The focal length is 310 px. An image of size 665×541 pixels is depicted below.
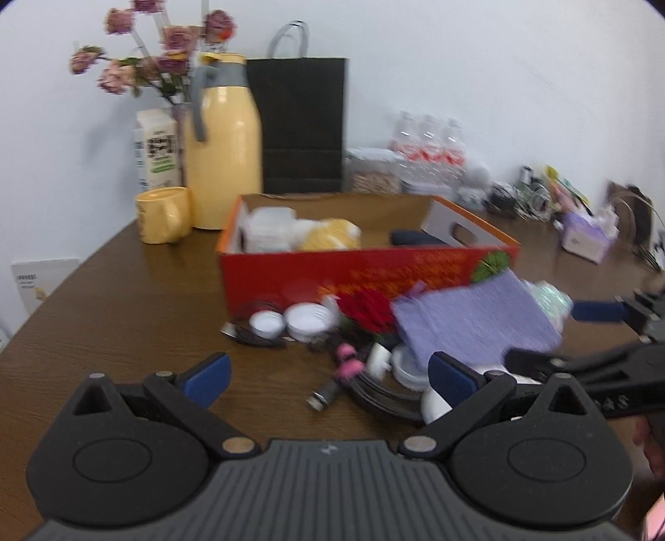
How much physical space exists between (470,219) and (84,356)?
49.9cm

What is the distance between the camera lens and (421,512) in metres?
0.04

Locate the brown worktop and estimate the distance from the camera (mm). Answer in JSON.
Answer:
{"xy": [125, 312], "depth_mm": 289}

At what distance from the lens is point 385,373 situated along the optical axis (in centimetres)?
23.4

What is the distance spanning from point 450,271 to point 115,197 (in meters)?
0.84

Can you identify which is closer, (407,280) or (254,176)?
(407,280)

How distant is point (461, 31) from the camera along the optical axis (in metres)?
0.56

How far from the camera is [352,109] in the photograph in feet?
2.17

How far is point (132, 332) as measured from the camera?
0.26m

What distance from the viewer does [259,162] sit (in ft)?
1.71

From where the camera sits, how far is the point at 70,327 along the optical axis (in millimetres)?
255

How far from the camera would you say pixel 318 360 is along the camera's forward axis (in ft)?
0.82

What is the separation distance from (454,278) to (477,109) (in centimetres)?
63.2

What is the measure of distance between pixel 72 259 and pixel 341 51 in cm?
98.9

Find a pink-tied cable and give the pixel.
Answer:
(347,366)

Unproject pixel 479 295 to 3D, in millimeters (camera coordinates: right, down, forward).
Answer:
(145, 17, 279)

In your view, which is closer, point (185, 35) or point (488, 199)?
point (185, 35)

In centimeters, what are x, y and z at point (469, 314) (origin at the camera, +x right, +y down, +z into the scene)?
(12.5, 3.3, 26.0)

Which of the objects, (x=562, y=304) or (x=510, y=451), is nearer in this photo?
(x=510, y=451)
